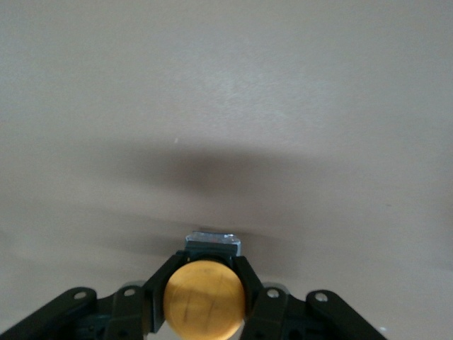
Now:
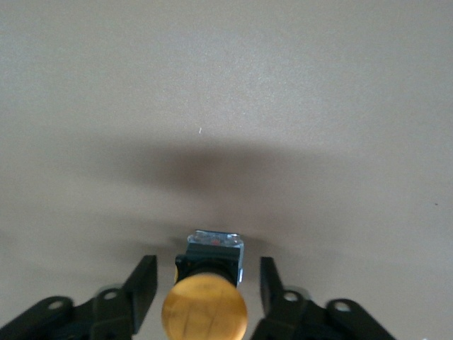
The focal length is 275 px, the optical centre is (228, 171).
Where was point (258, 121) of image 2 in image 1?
[228, 134]
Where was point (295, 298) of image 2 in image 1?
on the gripper
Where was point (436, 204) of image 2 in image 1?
[388, 205]
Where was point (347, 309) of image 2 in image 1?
on the gripper
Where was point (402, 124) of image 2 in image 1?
[355, 135]
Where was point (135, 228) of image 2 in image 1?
[122, 228]
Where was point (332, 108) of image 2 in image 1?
[293, 121]
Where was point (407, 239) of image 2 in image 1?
[364, 237]
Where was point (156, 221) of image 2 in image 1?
[141, 222]
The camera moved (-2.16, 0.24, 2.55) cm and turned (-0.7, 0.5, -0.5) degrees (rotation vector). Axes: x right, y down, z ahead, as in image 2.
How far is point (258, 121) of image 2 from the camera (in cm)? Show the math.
Same point in image 1: (228, 134)
Lens distortion: small
Corrected for the turn = (228, 134) rotated by (0.7, -0.5, 0.5) degrees = (226, 131)
Shift in x = 226 - 258 = -32 px
Pixels from centre = 226 - 228 = -2 px
Depth = (focal length * move right - pixels from centre * move ahead) / shift = (275 * (-2.16) - (-2) * 2.55) / (-32) = (-594 - (-5.1)) / (-32) = -588.9 / (-32) = 18.4 cm
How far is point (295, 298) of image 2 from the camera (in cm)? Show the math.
Same point in image 1: it moves with the camera, so can't triangulate
Depth by eye ≈ 11.2 cm
